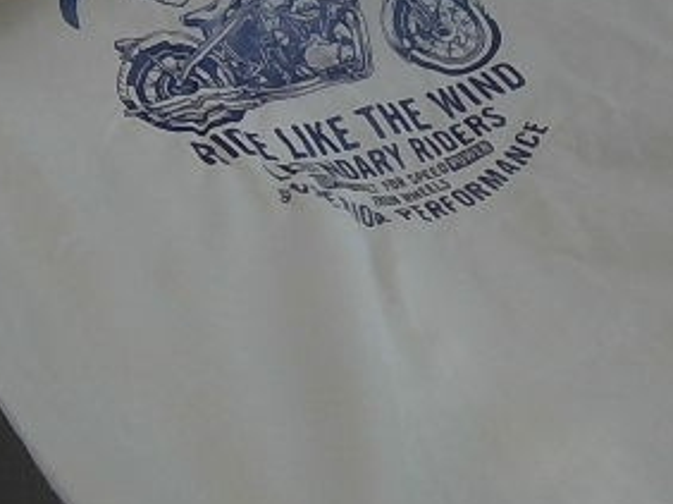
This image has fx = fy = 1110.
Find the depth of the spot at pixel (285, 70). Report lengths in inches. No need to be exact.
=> About 16 inches.
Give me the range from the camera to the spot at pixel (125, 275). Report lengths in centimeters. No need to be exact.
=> About 33 centimeters.
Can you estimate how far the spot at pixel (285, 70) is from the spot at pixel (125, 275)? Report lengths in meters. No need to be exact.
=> About 0.11 meters.
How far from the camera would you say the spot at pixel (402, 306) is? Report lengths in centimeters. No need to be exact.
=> About 36 centimeters.
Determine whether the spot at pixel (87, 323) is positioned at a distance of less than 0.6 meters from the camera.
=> Yes.
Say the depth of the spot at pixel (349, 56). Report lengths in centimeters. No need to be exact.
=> About 42 centimeters.
